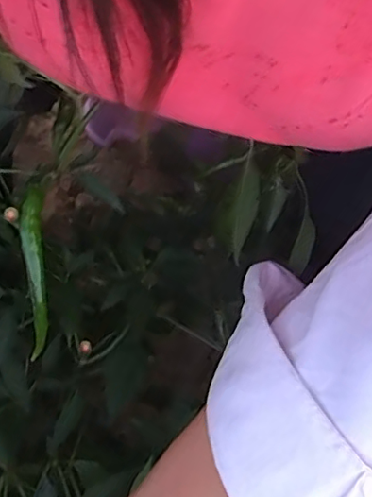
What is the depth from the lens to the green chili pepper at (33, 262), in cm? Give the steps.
Opposite edges: (29, 186), (37, 358)
Physical size across the line of sight ~ 8.9 cm
Size in pixels = sqrt((37 - 29)**2 + (358 - 186)**2) = 172 px
Focal length ~ 550 px
Depth = focal length * physical size / size in pixels = 550 * 8.9 / 172 = 28.5 cm
